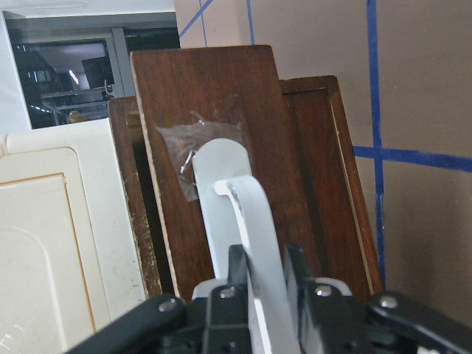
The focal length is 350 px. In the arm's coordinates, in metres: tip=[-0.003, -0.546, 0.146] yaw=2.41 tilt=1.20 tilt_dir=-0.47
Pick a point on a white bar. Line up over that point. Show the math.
White bar: at (246, 214)
Going straight down, the gripper lands: right of the picture
Error right in the picture ≈ -0.002 m
Error up in the picture ≈ 0.025 m
Picture right, in the arm's axes = (cos(yaw), sin(yaw)) = (cos(2.41), sin(2.41)) = (-0.744, 0.668)
Picture up, in the arm's axes = (-sin(yaw), cos(yaw)) = (-0.668, -0.744)
Move = error right × picture right + error up × picture up = -0.002 × (-0.744, 0.668) + 0.025 × (-0.668, -0.744) = (-0.015, -0.020) m
New position = tip + move = (-0.003, -0.546) + (-0.015, -0.020) = (-0.018, -0.566) m
Distance to move = √((-0.015)² + (-0.020)²) = 0.025 m
Lined up already (within 0.02 m)? 0.025 ≥ 0.02, so no
